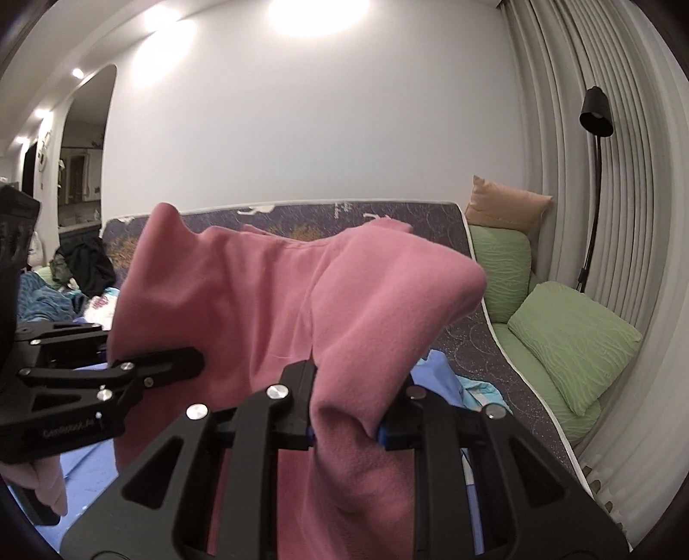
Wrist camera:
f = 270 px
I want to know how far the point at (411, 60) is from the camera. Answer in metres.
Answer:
1.000 m
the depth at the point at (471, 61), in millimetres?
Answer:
965 mm
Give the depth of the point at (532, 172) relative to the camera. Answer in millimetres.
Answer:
1034 mm
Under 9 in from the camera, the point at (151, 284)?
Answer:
yes
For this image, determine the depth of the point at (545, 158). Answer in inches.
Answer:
35.3 in
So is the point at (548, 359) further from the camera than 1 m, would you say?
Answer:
no
